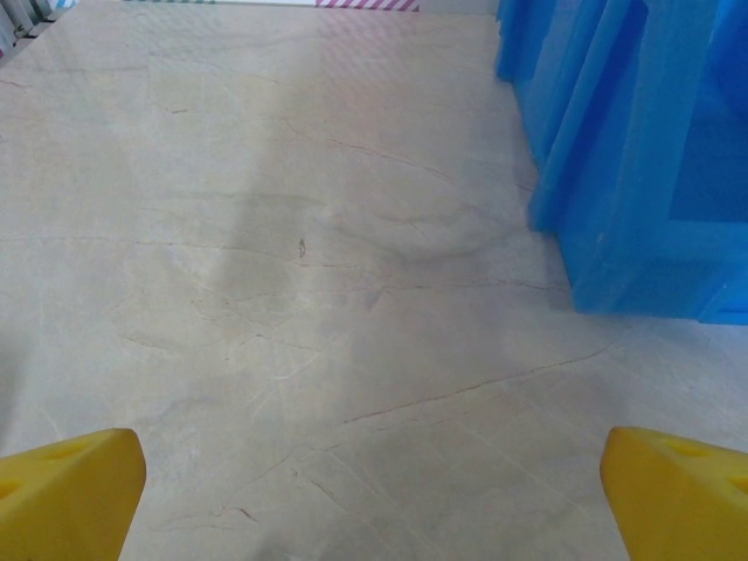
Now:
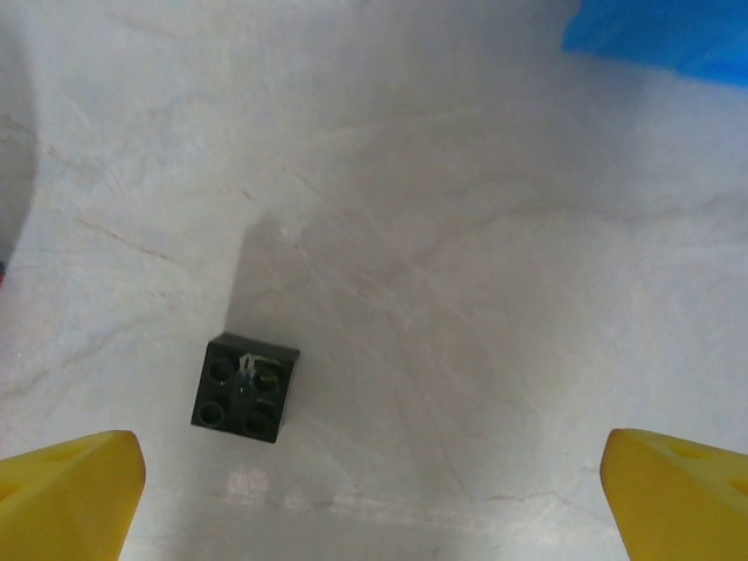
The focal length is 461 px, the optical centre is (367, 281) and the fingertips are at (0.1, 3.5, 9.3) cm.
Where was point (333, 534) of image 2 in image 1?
out of view
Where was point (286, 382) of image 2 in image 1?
out of view
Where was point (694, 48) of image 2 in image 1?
[706, 295]
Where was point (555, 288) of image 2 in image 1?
out of view
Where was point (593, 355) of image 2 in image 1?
out of view
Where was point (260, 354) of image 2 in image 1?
out of view
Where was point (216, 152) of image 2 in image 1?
[213, 462]
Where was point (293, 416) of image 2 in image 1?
out of view
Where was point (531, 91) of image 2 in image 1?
[556, 361]
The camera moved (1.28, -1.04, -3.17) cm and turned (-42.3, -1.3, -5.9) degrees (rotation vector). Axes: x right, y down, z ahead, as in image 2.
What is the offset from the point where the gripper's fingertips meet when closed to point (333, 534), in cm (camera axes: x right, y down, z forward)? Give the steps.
Match in image 1: out of view, so can't triangulate
Depth: about 19.0 cm
Right of the camera = (x - centre x) * depth / focal length = (333 - 367) * 19.0 / 461 = -1.4 cm
Down from the camera = (y - centre y) * depth / focal length = (534 - 281) * 19.0 / 461 = 10.4 cm
From the fingertips = (right, down, depth) - fingertips = (-1.4, 10.4, 19.0) - (0.1, 3.5, 9.3) = (-1.5, 6.9, 9.7) cm
Between the fingers? no
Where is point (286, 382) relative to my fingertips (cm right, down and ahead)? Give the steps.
Match in image 1: out of view, so can't triangulate
Depth: about 16.6 cm
Right of the camera = (x - centre x) * depth / focal length = (286 - 367) * 16.6 / 461 = -2.9 cm
Down from the camera = (y - centre y) * depth / focal length = (382 - 281) * 16.6 / 461 = 3.6 cm
From the fingertips = (right, down, depth) - fingertips = (-2.9, 3.6, 16.6) - (0.1, 3.5, 9.3) = (-3.0, 0.1, 7.3) cm
Between the fingers? no
